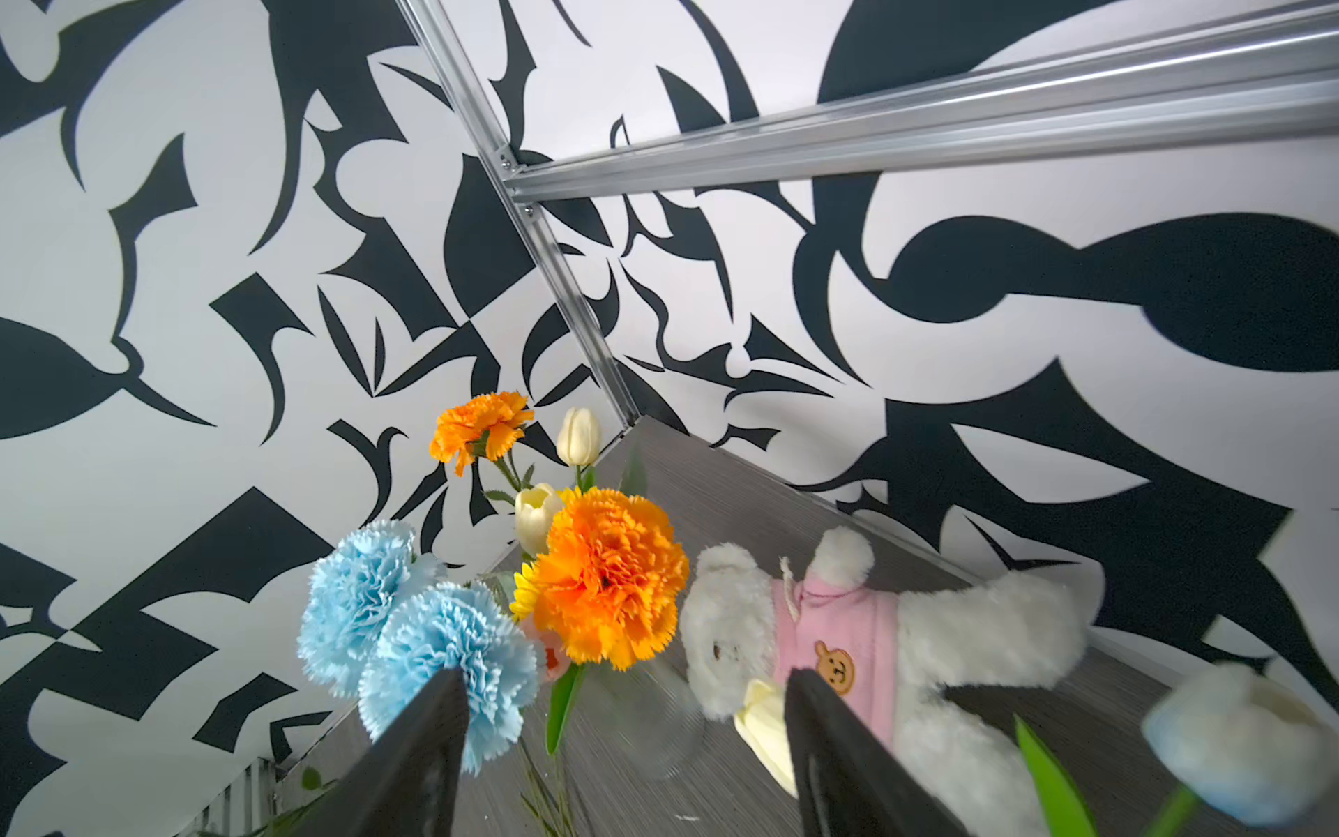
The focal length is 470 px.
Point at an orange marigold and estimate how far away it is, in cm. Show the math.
Position in the image: (597, 591)
Opposite edges: (532, 562), (676, 594)
Apparent span = √((676 - 532)² + (594 - 562)²) = 148 px
True span ≈ 6.7 cm
Distance = focal length · true span / apparent span = 470 · 6.7 / 148 = 21.3 cm
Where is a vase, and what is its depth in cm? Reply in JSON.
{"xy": [653, 742], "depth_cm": 41.9}
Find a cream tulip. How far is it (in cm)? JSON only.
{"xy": [579, 437], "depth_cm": 36.1}
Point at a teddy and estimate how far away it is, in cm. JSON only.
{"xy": [890, 646], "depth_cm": 36.4}
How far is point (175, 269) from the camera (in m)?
0.472
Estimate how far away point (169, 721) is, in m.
0.579
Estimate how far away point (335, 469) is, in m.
0.621
